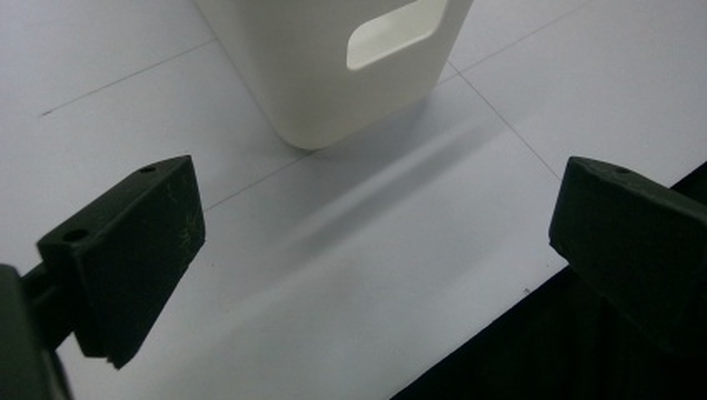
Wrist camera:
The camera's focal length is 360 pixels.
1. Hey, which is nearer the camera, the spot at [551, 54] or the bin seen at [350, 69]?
the bin seen at [350, 69]
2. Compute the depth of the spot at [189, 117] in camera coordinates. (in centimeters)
18.2 centimeters
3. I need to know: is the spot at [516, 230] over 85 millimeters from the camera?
yes
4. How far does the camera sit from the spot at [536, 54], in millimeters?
202 millimeters
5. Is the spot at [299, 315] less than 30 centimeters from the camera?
yes
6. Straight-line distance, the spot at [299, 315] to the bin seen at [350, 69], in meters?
0.096 meters
